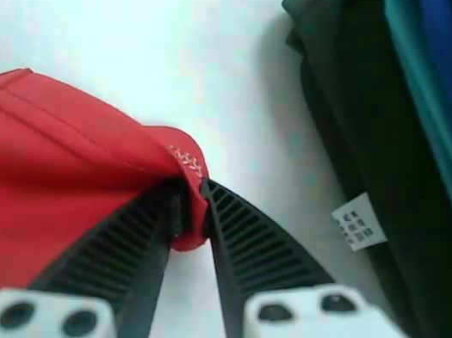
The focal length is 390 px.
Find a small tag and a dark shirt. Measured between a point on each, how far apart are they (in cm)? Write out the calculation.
Small tag: at (358, 222), depth ≈ 11.5 cm
Dark shirt: at (351, 132), depth ≈ 10.9 cm
Difference across the image ≈ 2.7 cm
Depth difference = 11.5 - 10.9 = 0.6 cm
Straight-line distance = √(difference across the image² + depth difference²) = √(2.7² + 0.6²) = 2.8 cm
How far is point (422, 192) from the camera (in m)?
0.102
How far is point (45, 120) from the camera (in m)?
0.131
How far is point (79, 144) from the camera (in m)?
0.129
